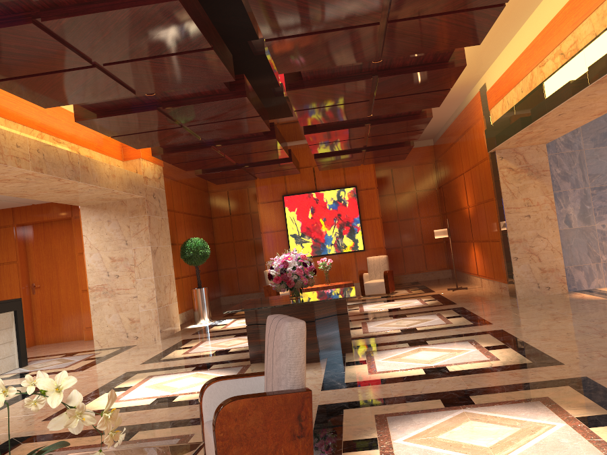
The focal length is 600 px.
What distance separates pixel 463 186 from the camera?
14.1m

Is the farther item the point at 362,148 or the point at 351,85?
the point at 362,148

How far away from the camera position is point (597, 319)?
775 cm

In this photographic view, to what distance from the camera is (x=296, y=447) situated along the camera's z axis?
3.36 metres

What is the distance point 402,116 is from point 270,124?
2224mm

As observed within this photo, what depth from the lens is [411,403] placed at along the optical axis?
4.95 meters

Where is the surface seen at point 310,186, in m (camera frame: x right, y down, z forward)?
(0.19, -1.10, 15.93)

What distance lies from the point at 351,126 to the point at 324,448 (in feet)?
22.1

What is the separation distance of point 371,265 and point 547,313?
22.3 ft

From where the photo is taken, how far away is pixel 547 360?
5.85 m

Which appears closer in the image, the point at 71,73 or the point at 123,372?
the point at 71,73

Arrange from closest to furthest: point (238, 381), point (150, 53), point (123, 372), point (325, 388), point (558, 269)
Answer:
point (238, 381) < point (150, 53) < point (325, 388) < point (123, 372) < point (558, 269)

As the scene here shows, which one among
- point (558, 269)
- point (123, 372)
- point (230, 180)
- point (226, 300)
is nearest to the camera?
point (123, 372)

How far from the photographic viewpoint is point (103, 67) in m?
5.62

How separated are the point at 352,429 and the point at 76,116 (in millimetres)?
5172

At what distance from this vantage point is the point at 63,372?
2.09 m

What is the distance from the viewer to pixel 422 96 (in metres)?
8.29

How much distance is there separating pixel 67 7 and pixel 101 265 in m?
7.76

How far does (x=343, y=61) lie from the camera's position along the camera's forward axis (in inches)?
246

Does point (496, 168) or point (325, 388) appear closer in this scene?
point (325, 388)

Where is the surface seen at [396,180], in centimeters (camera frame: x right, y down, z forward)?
(281, -140, 1793)

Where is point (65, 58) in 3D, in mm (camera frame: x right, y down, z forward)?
(-2079, -1481, 5196)

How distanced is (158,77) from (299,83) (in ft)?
5.97
